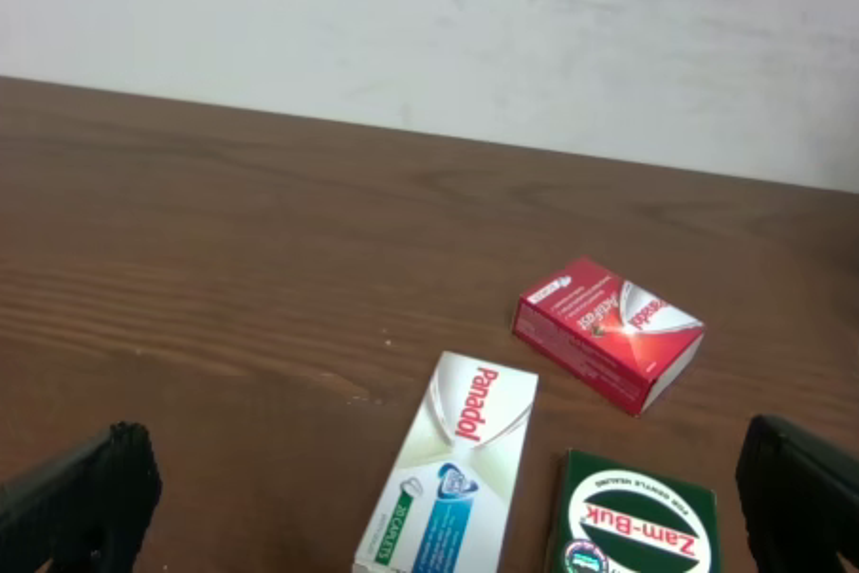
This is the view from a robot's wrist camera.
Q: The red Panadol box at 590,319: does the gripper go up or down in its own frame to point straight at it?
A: down
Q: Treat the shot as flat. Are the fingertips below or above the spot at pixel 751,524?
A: above
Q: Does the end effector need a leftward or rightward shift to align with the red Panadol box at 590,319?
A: right
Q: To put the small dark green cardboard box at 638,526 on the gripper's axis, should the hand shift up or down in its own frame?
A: down
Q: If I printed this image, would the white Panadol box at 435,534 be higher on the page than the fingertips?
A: no
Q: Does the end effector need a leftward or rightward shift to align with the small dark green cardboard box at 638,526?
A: right
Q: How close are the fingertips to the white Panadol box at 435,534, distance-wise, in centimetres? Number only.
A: 15.7
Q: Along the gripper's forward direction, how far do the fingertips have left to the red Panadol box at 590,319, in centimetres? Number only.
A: 21.8
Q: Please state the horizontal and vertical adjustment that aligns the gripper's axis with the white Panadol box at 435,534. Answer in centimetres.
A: right by 0.1 / down by 13.1
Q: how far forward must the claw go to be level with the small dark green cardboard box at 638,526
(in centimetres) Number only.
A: 9.8
